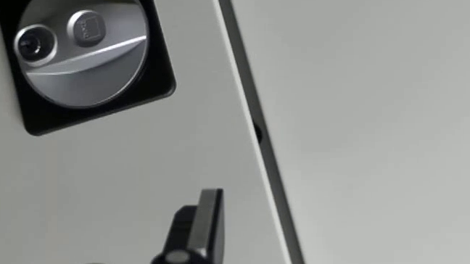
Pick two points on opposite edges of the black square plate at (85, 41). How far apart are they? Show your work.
True size ≈ 8.9 cm
Opposite edges: (8, 62), (158, 17)
Size in pixels = sqrt((158 - 8)^2 + (62 - 17)^2) = 157 px
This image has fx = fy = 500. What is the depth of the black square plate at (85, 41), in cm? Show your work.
Depth = focal length * true size / size in pixels = 500 * 8.9 / 157 = 28.3 cm
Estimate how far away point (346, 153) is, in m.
0.270
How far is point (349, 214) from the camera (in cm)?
26.9
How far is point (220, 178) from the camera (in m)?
0.273
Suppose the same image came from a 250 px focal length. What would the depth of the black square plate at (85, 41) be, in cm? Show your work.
Depth = focal length * true size / size in pixels = 250 * 8.9 / 157 = 14.2 cm
